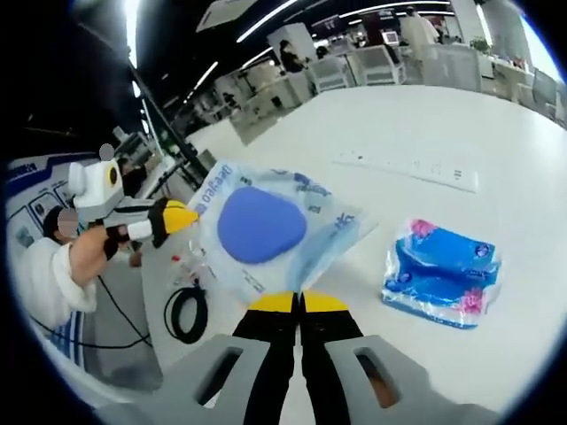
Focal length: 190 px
Query: How much deeper does the spot at pixel (330, 280) sit in the image than the spot at pixel (216, 256)? [cm] Tell me briefly.
Result: Depth difference is 4.3 cm.
Query: How much deeper does the spot at pixel (349, 142) sit in the image than the spot at pixel (341, 287)? [cm] Tell me briefly.
Result: Depth difference is 20.8 cm.
Query: How much deeper does the spot at pixel (369, 275) sit in the image than the spot at pixel (266, 238)? [cm] Tell me briefly.
Result: Depth difference is 3.9 cm.
Query: Find the distance between the spot at pixel (246, 118) and the camera. [cm] Tell me briefly.
Result: It's about 423.0 cm away.
Query: I'd like to know the distance between the spot at pixel (330, 280) and the spot at pixel (246, 118). [cm] Tell me briefly.
Result: 479.9 cm
